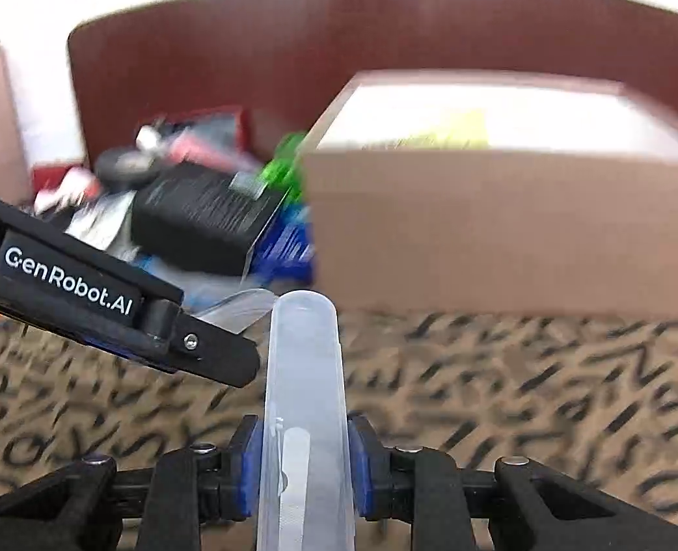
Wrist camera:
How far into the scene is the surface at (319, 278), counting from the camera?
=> 12.6 inches
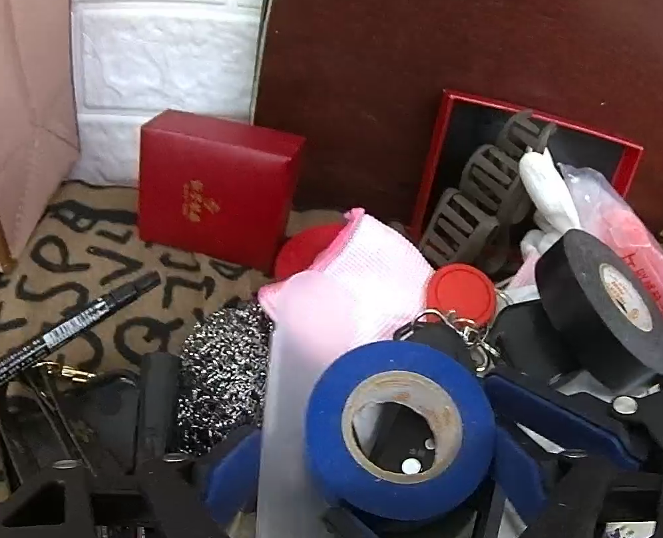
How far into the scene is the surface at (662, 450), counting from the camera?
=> 4.1 inches
